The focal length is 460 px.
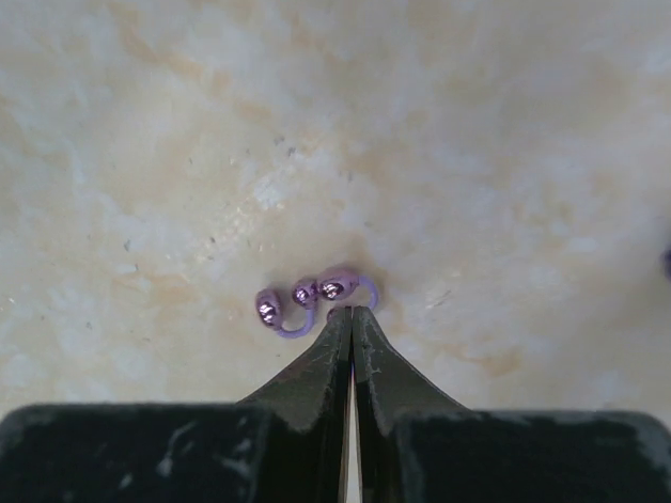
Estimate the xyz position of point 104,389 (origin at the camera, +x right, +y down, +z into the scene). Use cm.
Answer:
(-11.5, 6.9, 23.6)

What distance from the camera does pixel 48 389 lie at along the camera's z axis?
23.9 centimetres

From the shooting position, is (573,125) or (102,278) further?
(102,278)

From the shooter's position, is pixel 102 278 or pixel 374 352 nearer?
pixel 374 352

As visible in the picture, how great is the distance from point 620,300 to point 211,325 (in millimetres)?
192

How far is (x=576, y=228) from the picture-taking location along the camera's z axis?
200 mm

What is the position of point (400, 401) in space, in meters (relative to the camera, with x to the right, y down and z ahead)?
(0.011, 0.024, 0.075)

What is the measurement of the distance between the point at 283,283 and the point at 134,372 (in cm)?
8.9

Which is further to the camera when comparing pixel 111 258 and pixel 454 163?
pixel 111 258

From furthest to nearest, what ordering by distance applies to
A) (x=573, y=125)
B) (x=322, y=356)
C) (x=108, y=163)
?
(x=108, y=163) > (x=573, y=125) > (x=322, y=356)

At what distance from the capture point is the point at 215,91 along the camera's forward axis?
202 mm

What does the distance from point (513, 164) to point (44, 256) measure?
0.721ft

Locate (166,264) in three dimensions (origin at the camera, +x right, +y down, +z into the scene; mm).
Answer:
(-78, 6, 220)

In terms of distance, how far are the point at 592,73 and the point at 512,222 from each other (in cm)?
7.0

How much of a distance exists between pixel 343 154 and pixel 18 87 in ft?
0.477

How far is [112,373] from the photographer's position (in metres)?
0.234

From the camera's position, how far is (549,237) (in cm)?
20.2

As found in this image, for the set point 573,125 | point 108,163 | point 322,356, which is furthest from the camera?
point 108,163

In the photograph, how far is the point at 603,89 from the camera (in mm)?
187

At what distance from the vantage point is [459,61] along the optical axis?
0.191 m

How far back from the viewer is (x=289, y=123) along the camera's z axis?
202 millimetres

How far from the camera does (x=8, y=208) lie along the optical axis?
0.221 m

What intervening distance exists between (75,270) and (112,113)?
76 millimetres
